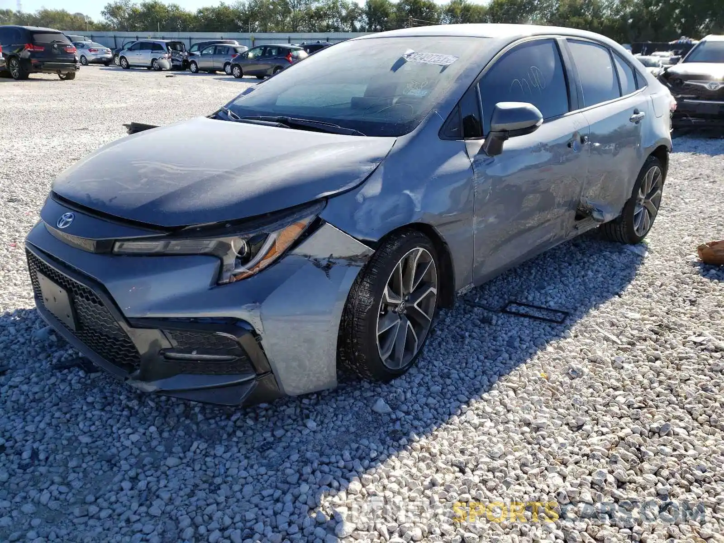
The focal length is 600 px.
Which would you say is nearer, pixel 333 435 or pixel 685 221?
pixel 333 435

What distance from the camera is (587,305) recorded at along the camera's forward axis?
3.95 meters

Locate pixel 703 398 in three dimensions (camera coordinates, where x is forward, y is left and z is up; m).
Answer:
(2.95, -1.68, -0.63)

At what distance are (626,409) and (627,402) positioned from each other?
0.07m

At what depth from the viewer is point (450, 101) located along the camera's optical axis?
3.08m

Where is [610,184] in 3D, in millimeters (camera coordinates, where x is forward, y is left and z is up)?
(4316, -1788, 628)

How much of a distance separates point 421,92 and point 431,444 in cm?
180

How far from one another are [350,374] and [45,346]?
1.65 m

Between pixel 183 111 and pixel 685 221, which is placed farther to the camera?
pixel 183 111

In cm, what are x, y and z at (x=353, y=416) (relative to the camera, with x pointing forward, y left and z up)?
(274, 4, -66)

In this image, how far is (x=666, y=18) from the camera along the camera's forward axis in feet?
190

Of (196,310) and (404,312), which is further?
(404,312)

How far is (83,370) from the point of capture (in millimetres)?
2971

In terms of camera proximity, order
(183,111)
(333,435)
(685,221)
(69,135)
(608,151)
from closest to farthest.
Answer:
(333,435)
(608,151)
(685,221)
(69,135)
(183,111)

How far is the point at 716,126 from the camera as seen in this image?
411 inches

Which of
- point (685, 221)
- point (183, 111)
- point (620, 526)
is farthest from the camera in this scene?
point (183, 111)

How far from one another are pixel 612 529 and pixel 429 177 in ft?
5.41

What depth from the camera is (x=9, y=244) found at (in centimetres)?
466

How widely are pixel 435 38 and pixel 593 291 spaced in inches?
79.2

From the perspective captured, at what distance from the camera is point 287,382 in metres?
2.48

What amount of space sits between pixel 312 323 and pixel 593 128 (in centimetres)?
261

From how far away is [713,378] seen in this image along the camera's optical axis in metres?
3.13

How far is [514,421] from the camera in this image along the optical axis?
274 centimetres
